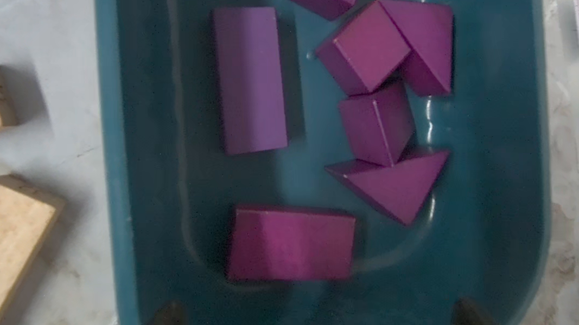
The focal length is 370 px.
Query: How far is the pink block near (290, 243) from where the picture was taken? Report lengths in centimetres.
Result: The depth is 16.7 cm.
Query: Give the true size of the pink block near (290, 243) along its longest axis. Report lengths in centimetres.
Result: 5.7 cm end to end.
